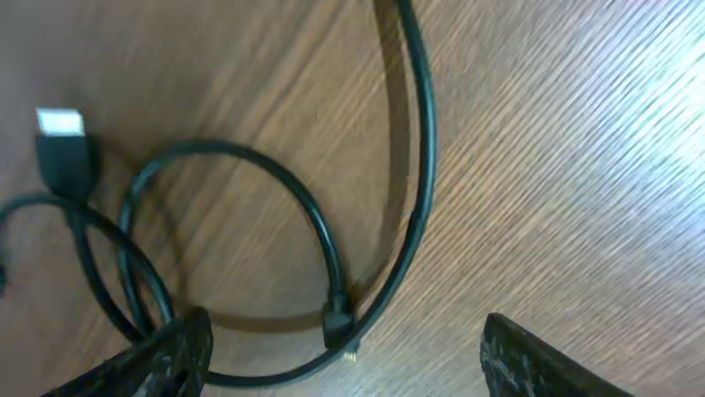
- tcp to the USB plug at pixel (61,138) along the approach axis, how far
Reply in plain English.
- That'd be 8 centimetres.
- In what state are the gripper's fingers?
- Open, spread apart
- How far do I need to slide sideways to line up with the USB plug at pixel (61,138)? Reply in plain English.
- Estimate: 13 centimetres left.
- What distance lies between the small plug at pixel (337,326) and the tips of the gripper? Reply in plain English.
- My estimate: 7 centimetres.
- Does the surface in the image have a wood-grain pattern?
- Yes, it has a wood-grain pattern.
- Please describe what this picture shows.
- A black cable with plugs lies in loops on a brown wood-grain surface, with two dark gripper fingers visible at the bottom edge.
